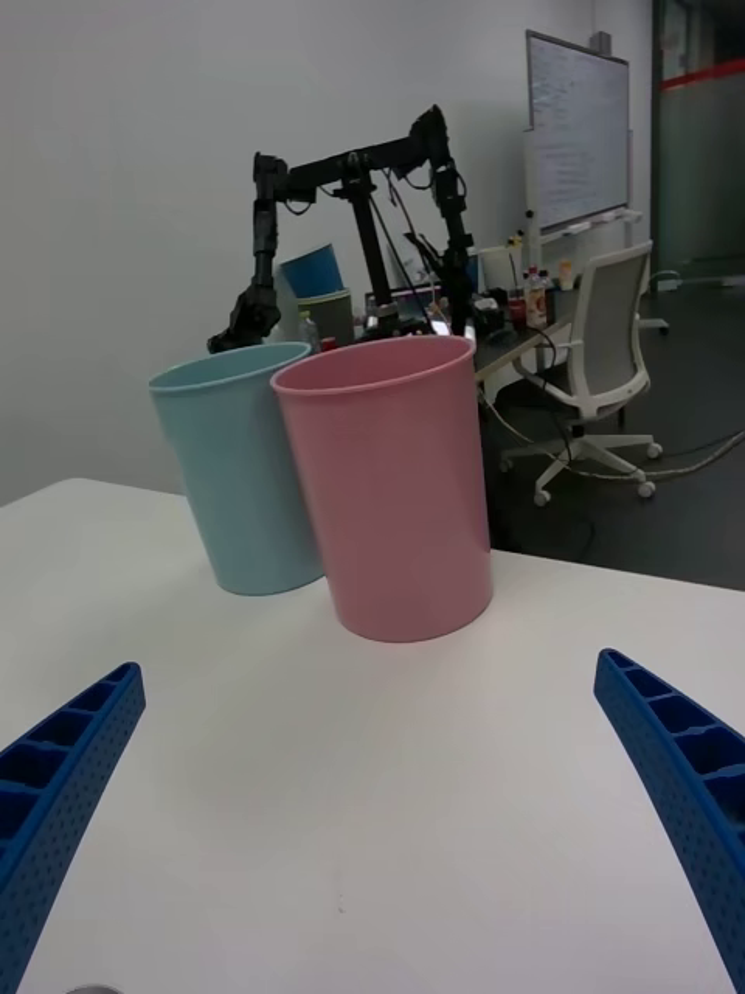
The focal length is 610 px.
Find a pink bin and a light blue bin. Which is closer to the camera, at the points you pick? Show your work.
Pink bin: pixel (391, 474), depth ≈ 44.3 cm
Light blue bin: pixel (228, 437), depth ≈ 54.7 cm
Compare the depths: 44.3 < 54.7
Closer to the camera: pink bin
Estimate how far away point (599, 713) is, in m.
0.404
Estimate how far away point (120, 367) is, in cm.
173.2
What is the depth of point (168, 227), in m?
1.808
